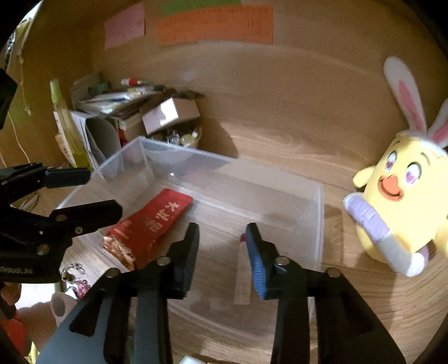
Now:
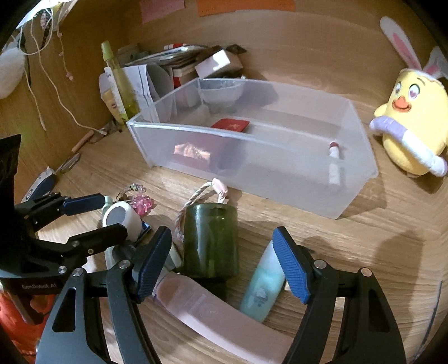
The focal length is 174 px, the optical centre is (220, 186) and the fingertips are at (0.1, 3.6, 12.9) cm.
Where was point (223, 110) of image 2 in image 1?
[169, 174]
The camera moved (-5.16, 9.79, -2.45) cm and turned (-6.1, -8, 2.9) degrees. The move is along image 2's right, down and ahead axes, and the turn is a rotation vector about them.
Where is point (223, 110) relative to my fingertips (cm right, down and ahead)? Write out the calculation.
Match in image 1: (169, 174)
Lens distortion: too large to triangulate
Depth ≈ 29.3 cm
Right of the camera ≈ 0.5 cm
Down from the camera ≈ -13.7 cm
From the fingertips = (right, down, depth) - fingertips = (0.5, -13.7, 29.3) - (0.1, 3.6, 12.9) = (0.4, -17.3, 16.4) cm
Is that point where the fingertips would close? no
